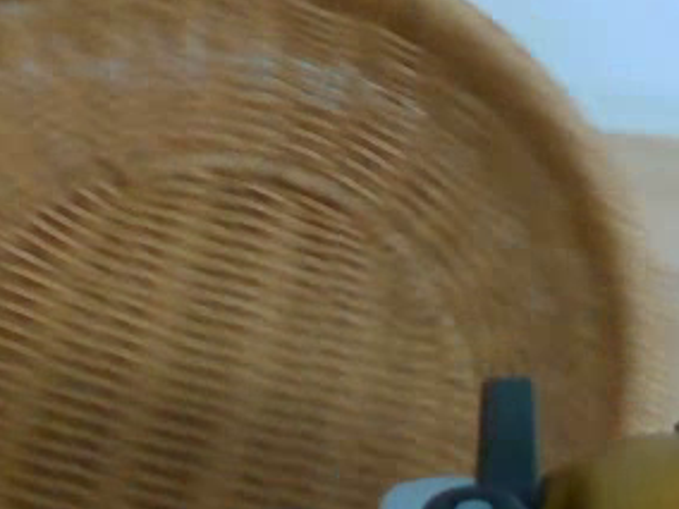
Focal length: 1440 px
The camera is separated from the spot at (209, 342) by 429 millimetres.
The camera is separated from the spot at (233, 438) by 417 millimetres.
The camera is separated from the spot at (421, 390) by 415 millimetres.
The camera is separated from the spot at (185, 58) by 436 millimetres.
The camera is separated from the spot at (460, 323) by 417 millimetres.
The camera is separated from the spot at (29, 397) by 429 millimetres.
